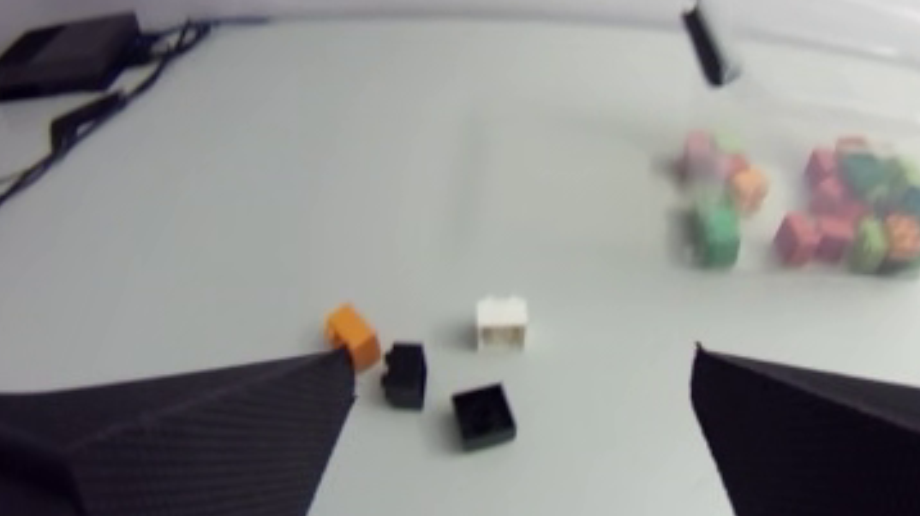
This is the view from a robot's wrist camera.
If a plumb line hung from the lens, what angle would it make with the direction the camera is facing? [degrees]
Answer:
40
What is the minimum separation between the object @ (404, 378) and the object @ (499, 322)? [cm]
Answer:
3.8
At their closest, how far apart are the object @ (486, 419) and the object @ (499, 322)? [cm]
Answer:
4.0
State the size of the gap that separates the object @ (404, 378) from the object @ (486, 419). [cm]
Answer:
1.8
